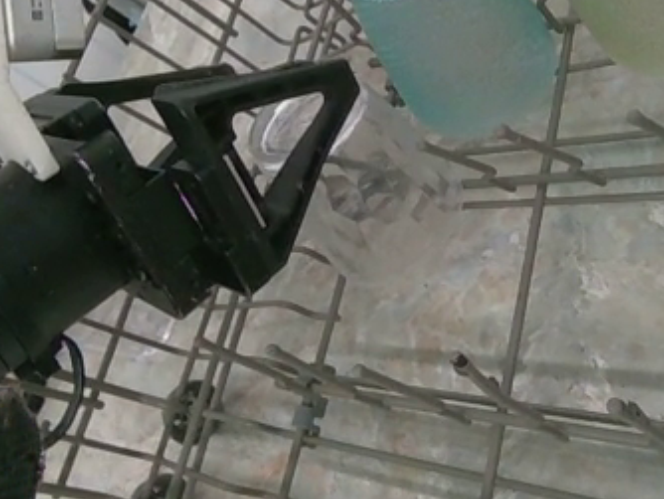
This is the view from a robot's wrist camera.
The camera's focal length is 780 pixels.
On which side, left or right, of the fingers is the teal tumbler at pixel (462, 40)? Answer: right
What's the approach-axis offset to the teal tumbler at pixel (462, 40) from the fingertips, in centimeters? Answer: 23.0 cm
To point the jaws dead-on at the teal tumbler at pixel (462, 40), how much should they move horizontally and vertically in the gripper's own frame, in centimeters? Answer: right 2.3 cm, down 2.6 cm
